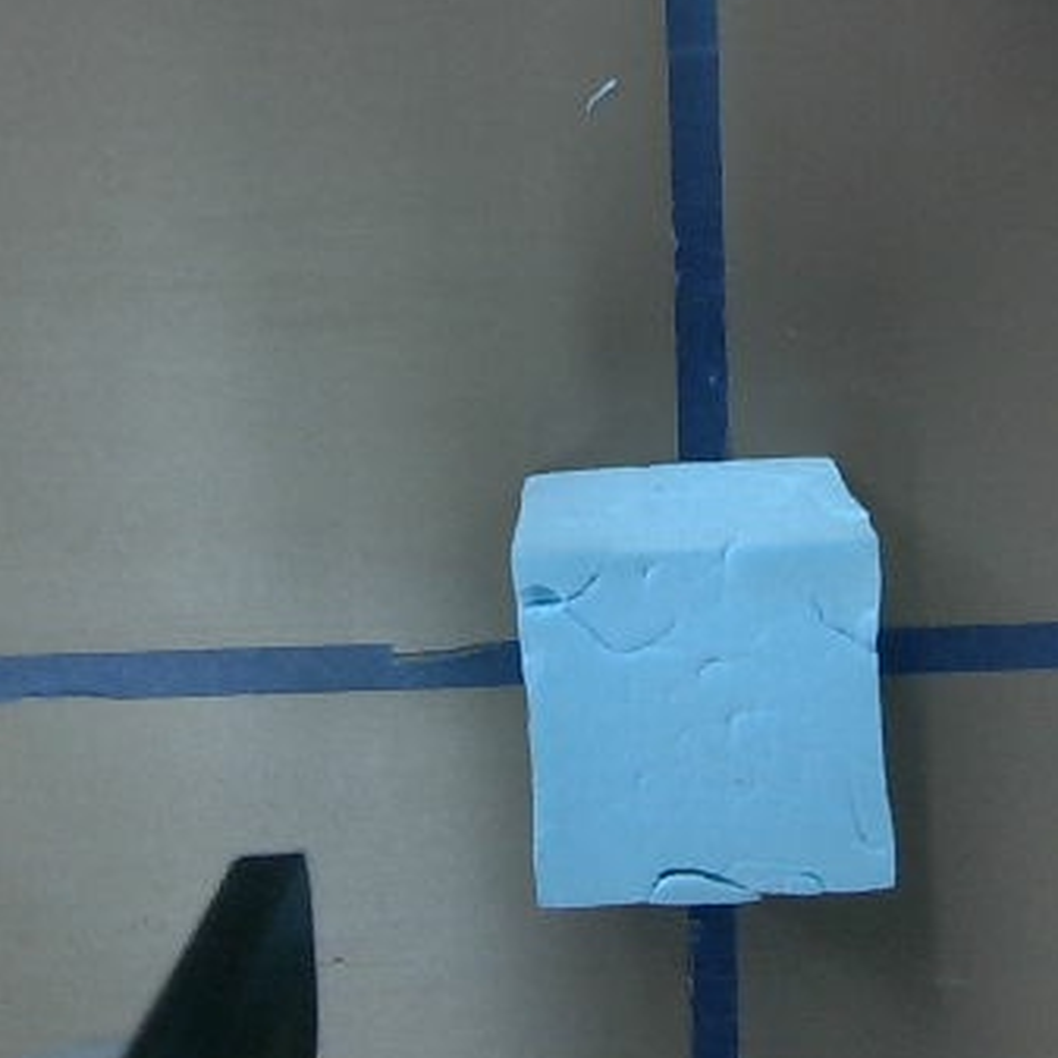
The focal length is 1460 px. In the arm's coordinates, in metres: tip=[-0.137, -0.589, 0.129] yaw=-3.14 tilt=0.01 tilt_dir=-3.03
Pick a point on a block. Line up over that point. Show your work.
Block: pixel (698, 594)
Spot straight below the gripper: (708, 665)
Gap right in the image ≈ -0.002 m
Gap up in the image ≈ 0.012 m
Image right, in the arm's axes = (cos(yaw), sin(yaw)) = (cos(-3.14), sin(-3.14)) = (-1.000, -0.002)
Image up, in the arm's axes = (-sin(yaw), cos(yaw)) = (0.002, -1.000)
Move = gap right × image right + gap up × image up = -0.002 × (-1.000, -0.002) + 0.012 × (0.002, -1.000) = (0.002, -0.012) m
New position = tip + move = (-0.137, -0.589) + (0.002, -0.012) = (-0.135, -0.601) m
Length of the move = √(0.002² + (-0.012)²) = 0.012 m
Lined up to begin with (within 0.02 m)? 0.012 < 0.02, so yes
